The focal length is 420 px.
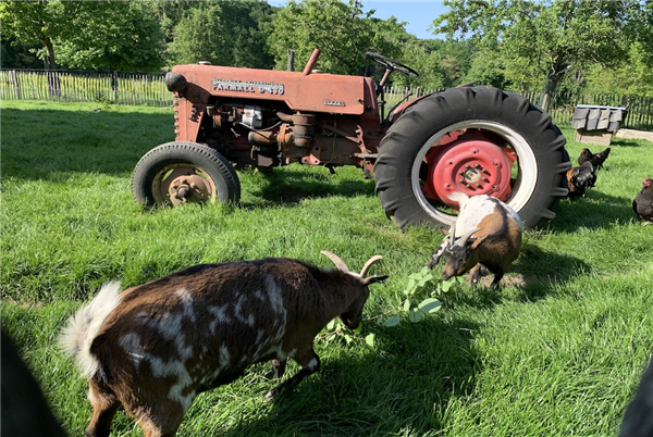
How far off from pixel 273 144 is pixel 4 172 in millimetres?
3704

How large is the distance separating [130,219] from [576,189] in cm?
588

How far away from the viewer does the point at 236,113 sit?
522 centimetres

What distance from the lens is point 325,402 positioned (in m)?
2.29

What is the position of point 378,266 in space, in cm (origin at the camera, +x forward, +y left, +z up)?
(372, -46, -43)

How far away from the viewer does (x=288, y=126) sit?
5.16 meters

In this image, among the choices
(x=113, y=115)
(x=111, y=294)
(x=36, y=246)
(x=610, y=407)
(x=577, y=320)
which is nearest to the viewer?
(x=111, y=294)

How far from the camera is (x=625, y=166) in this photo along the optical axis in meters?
8.86

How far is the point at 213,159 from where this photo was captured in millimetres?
4492

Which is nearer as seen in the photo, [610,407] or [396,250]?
[610,407]

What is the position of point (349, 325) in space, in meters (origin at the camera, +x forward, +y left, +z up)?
(2.68, -0.15, -0.68)

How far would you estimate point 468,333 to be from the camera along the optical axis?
279cm

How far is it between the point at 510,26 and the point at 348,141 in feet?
54.1

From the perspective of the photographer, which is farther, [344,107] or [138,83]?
[138,83]

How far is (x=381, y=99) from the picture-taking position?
20.1 ft

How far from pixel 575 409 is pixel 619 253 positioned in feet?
9.13

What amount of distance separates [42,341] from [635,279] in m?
4.15

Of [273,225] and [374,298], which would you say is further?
[273,225]

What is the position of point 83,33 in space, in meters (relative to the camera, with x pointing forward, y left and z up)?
(24.08, 13.88, 10.59)

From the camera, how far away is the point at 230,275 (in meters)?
2.05

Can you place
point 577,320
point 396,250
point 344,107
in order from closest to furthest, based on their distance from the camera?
point 577,320
point 396,250
point 344,107

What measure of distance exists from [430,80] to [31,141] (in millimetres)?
39879

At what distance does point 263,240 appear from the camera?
378 centimetres
